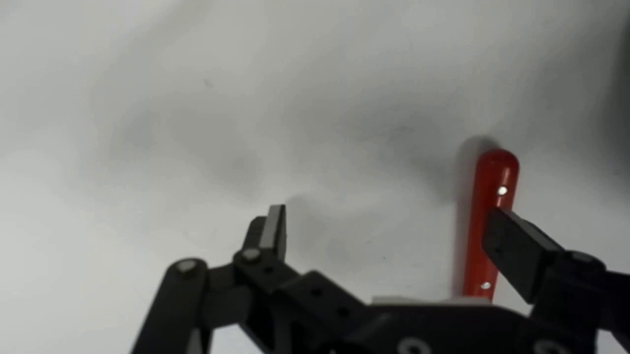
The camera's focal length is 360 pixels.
depth at pixel x=330, y=57 (mm): 150
range pixel x=541, y=55 to pixel x=377, y=53 (mm): 69
lens-to-pixel x=541, y=55 distance (mm): 152
